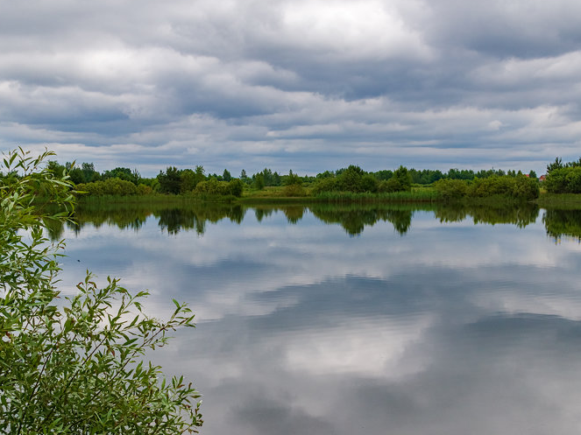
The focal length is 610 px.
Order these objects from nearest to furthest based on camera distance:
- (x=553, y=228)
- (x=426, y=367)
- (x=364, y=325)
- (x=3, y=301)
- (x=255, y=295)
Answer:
(x=3, y=301) < (x=426, y=367) < (x=364, y=325) < (x=255, y=295) < (x=553, y=228)

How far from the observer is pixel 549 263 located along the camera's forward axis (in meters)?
25.8

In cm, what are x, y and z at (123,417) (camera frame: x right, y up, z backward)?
(-121, -147, -449)

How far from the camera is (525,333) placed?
13.8 meters

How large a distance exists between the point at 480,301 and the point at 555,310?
218cm

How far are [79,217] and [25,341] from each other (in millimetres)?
63118

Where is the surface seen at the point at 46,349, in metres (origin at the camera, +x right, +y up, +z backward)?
(-1.81, -0.99, -4.60)

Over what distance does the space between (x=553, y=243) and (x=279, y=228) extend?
19949 mm

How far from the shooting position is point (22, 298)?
4271 millimetres

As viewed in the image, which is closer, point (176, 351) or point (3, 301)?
point (3, 301)

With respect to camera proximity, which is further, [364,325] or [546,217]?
[546,217]

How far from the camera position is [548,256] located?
28.2 metres

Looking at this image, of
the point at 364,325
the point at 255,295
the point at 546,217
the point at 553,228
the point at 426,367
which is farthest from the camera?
the point at 546,217

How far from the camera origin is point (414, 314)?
16.1 m

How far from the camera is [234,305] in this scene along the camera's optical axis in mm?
17593

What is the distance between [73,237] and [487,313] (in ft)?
103

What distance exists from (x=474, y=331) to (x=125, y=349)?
11.1 meters

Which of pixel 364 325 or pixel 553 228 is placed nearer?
pixel 364 325

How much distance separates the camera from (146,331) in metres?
5.01

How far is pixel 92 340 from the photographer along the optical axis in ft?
15.6

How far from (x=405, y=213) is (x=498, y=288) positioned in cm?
5366

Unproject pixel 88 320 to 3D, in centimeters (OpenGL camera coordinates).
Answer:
(-152, -78, -466)

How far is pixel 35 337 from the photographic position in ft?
14.7
